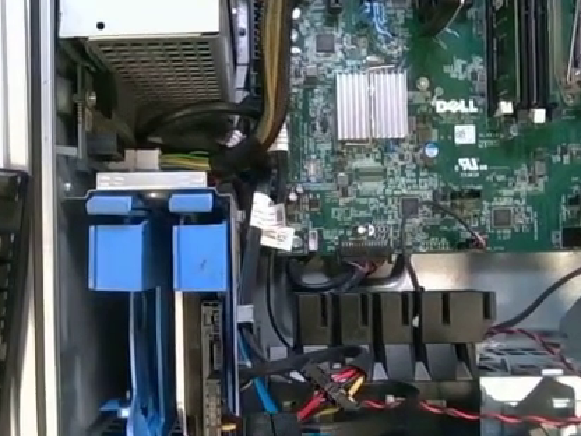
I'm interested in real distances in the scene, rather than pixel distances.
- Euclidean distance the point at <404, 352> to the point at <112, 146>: 173 mm.
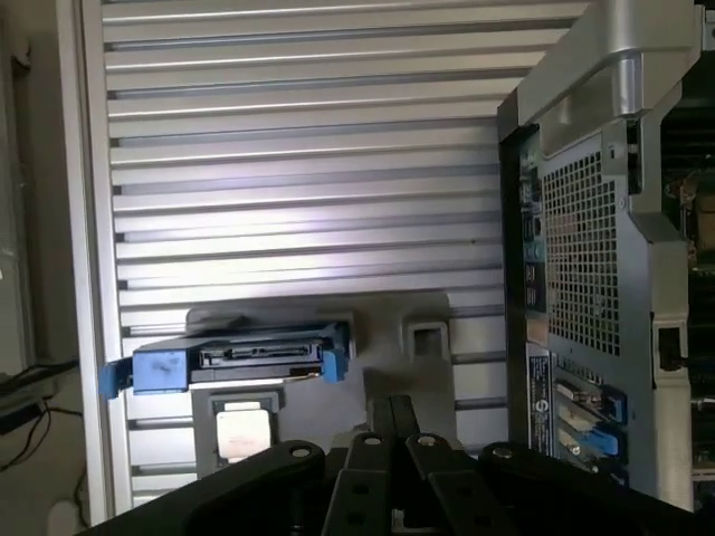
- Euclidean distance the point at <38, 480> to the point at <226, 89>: 1359 mm.
